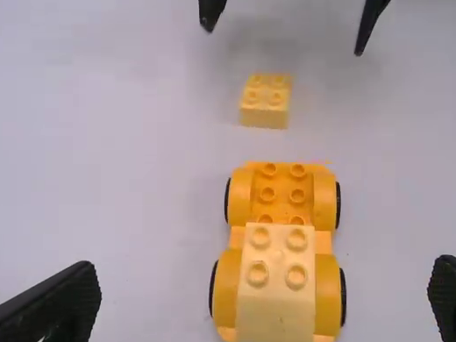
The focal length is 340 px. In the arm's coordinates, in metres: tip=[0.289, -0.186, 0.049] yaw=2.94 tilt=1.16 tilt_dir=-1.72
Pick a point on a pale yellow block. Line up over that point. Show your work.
Pale yellow block: pixel (275, 308)
Where the gripper would land: (281, 326)
Offset right in the picture ≈ -0.001 m
Offset up in the picture ≈ 0.006 m
Picture right, in the arm's axes = (cos(yaw), sin(yaw)) = (cos(2.94), sin(2.94)) = (-0.980, 0.200)
Picture up, in the arm's axes = (-sin(yaw), cos(yaw)) = (-0.200, -0.980)
Move = offset right × picture right + offset up × picture up = -0.001 × (-0.980, 0.200) + 0.006 × (-0.200, -0.980) = (0.000, -0.006) m
Target = tip + move = (0.289, -0.186) + (0.000, -0.006) = (0.289, -0.192) m
Distance to move = √(0.000² + (-0.006)²) = 0.006 m
Lined up before moving (within 0.02 m)? 0.006 < 0.02, so yes
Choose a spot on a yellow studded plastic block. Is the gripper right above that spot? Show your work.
Yellow studded plastic block: pixel (266, 97)
Where the gripper would land: (281, 326)
Offset right in the picture ≈ -0.006 m
Offset up in the picture ≈ 0.150 m
Picture right, in the arm's axes = (cos(yaw), sin(yaw)) = (cos(2.94), sin(2.94)) = (-0.980, 0.200)
Picture up, in the arm's axes = (-sin(yaw), cos(yaw)) = (-0.200, -0.980)
Move = offset right × picture right + offset up × picture up = -0.006 × (-0.980, 0.200) + 0.150 × (-0.200, -0.980) = (-0.024, -0.148) m
Target = tip + move = (0.289, -0.186) + (-0.024, -0.148) = (0.265, -0.334) m
Distance to move = √((-0.024)² + (-0.148)²) = 0.150 m
Lined up (within 0.02 m)? 0.150 ≥ 0.02, so no
